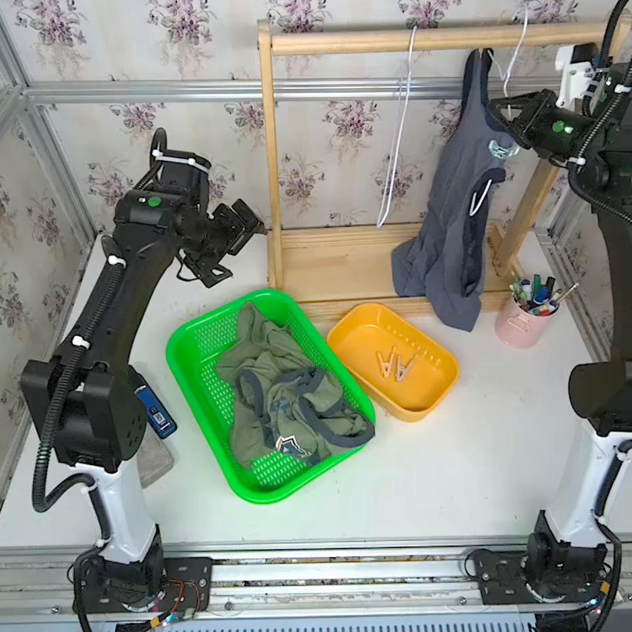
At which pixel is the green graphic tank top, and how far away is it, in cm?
(283, 404), 83.5 cm
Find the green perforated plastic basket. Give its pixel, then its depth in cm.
(195, 353), 98.1 cm
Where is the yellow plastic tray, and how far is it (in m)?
(396, 365), 0.979 m
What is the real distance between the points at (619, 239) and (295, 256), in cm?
75.9
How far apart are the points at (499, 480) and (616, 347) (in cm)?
44.6
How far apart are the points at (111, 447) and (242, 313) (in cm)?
49.2
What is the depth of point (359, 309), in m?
1.01
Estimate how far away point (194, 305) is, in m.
1.09
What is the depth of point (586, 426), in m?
0.58
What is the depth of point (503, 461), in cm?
87.6
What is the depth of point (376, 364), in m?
1.00
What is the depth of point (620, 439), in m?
0.57
